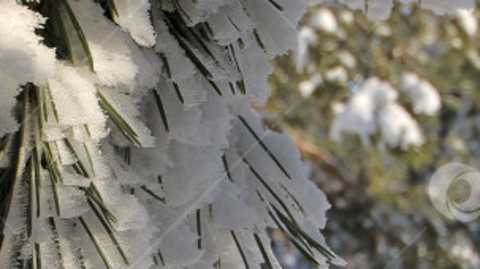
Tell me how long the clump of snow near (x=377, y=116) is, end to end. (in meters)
0.41 m
